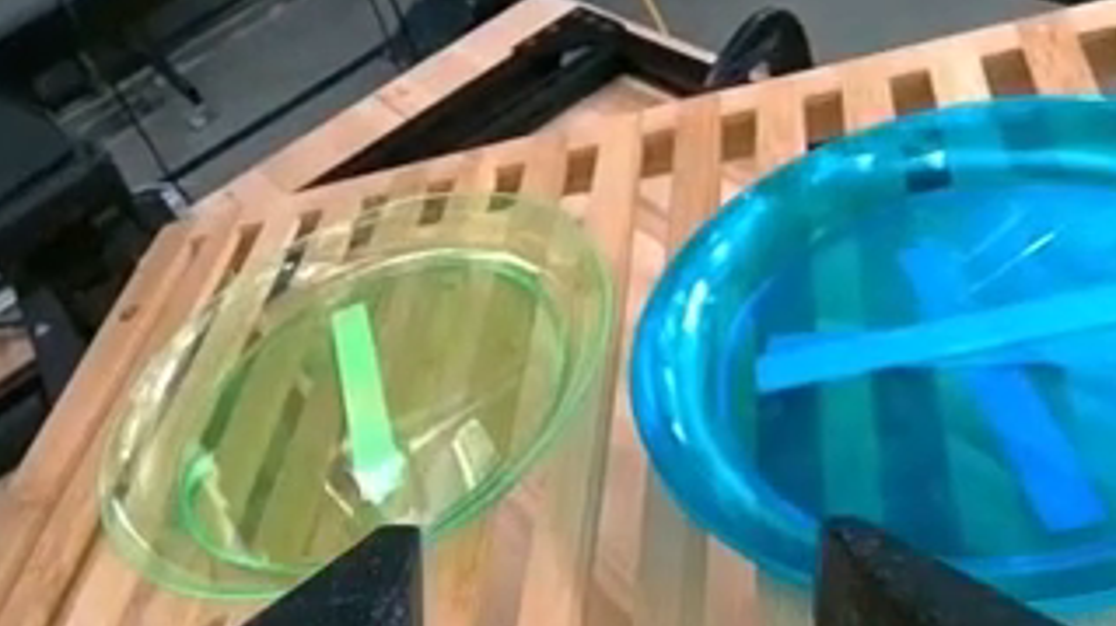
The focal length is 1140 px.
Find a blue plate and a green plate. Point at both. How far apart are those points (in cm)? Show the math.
Blue plate: pixel (1026, 337), depth: about 25.5 cm
Green plate: pixel (358, 396), depth: about 34.0 cm
Difference in the image plane: about 16.2 cm
Depth difference = 34.0 - 25.5 = 8.5 cm
Total distance = sqrt(difference in the image plane^2 + depth difference^2) = sqrt(16.2^2 + 8.5^2) = 18.3 cm
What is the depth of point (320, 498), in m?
0.31
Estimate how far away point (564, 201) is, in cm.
38.0
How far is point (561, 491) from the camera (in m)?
0.28
